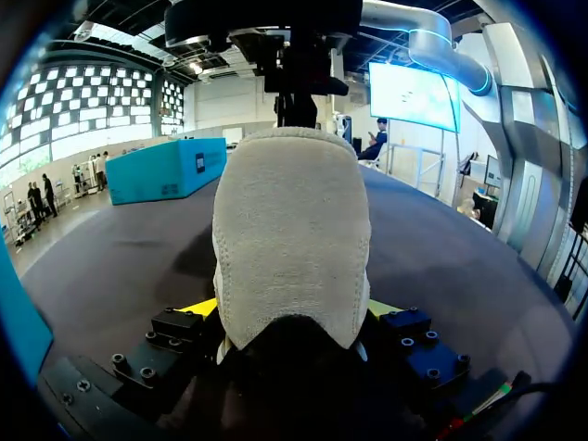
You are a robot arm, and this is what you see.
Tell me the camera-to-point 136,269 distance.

0.17 m

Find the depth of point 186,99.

5.36 m

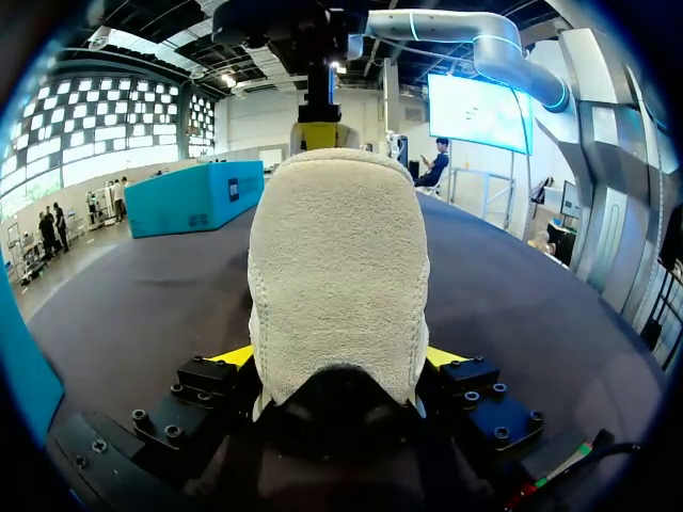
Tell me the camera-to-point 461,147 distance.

3.13 m

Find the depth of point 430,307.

0.19 m

